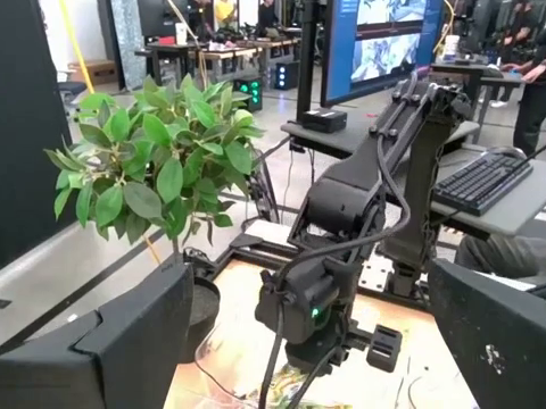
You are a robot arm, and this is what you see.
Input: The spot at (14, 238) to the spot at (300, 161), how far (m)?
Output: 2.411m
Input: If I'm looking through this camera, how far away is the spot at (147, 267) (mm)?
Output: 2268mm
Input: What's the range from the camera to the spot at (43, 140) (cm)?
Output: 227.0cm
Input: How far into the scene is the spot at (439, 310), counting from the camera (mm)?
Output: 99mm
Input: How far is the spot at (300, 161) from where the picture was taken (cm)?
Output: 363.6cm
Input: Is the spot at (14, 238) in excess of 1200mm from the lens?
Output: yes
